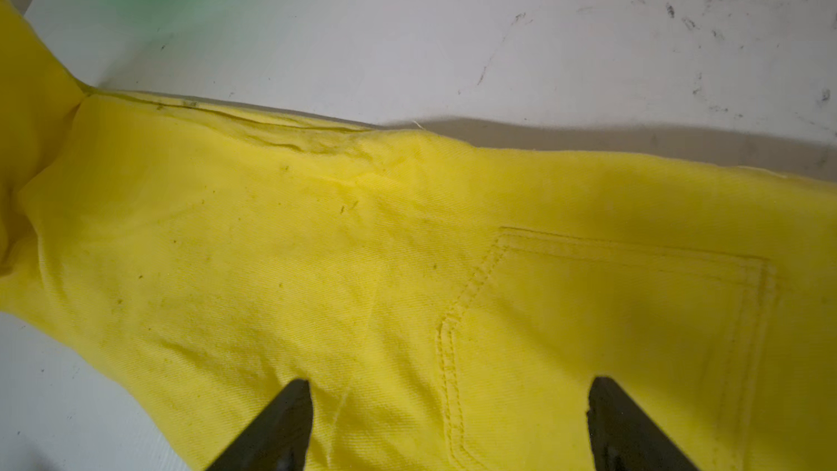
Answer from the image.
Query: The pocket at pixel (612, 325): still ahead of the fingertips after they advance 11 cm in the direction they face? Answer yes or no.
Result: no
Query: Could you work out how far sideways the hand needs to shift to line up with the pocket at pixel (612, 325)?
Result: 8.0 cm right
